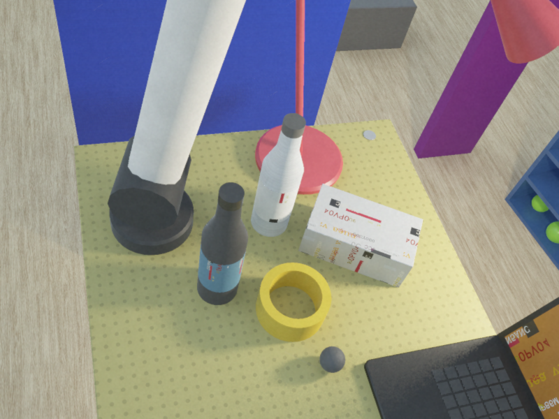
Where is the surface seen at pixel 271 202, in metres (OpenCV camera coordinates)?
(-0.012, -0.011, 0.852)

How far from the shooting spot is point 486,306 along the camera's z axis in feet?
6.598

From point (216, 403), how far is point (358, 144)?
540 millimetres

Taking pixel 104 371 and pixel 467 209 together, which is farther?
pixel 467 209

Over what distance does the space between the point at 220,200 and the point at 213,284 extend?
167mm

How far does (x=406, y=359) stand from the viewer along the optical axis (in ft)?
2.704

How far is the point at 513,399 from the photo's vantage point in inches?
32.03

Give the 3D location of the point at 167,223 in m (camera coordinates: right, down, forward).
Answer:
(-0.157, 0.020, 0.814)

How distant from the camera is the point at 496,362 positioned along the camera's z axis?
2.766 feet

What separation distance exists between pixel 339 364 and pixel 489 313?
1376 mm

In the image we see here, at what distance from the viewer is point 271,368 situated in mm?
798

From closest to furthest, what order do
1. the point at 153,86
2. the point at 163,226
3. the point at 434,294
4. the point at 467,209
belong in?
the point at 153,86 → the point at 163,226 → the point at 434,294 → the point at 467,209

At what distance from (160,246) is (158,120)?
0.241 m

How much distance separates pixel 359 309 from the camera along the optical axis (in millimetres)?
873

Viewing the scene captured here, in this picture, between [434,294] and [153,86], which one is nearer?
[153,86]

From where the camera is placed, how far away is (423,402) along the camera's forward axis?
31.16 inches

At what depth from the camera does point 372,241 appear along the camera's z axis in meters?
0.869

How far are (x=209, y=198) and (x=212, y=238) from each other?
0.777 ft

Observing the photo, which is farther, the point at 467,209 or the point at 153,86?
the point at 467,209

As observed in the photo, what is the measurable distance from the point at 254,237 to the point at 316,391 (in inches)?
10.10

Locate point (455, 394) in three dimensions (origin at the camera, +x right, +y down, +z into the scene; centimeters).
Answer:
(24.3, 25.7, 80.4)

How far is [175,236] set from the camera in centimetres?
85.8

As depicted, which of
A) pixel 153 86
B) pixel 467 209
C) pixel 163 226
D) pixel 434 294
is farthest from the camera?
pixel 467 209
